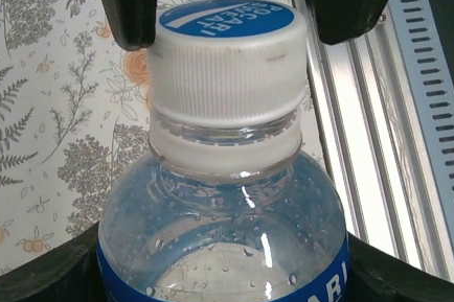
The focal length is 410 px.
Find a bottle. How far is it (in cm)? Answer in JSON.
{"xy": [225, 256], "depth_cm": 7.9}
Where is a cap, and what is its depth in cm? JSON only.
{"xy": [227, 59], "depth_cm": 6.4}
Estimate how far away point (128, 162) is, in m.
0.362
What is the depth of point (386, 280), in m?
0.082
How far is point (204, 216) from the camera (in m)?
0.081
